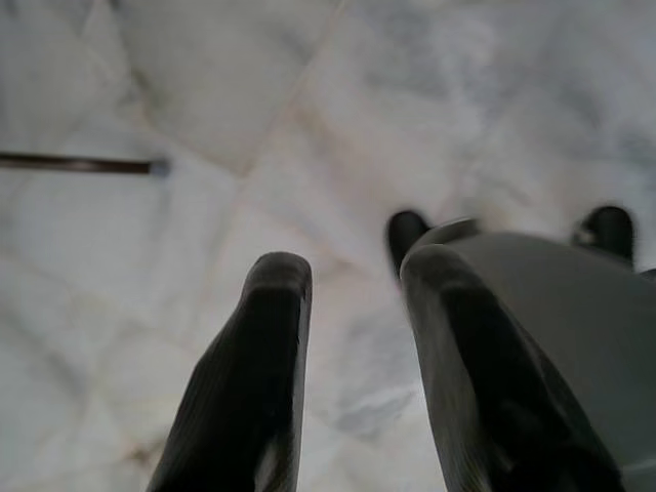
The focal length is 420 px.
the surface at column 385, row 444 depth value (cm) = 68
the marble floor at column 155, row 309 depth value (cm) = 69
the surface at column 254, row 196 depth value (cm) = 62
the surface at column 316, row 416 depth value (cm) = 68
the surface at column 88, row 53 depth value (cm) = 63
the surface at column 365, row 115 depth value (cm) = 59
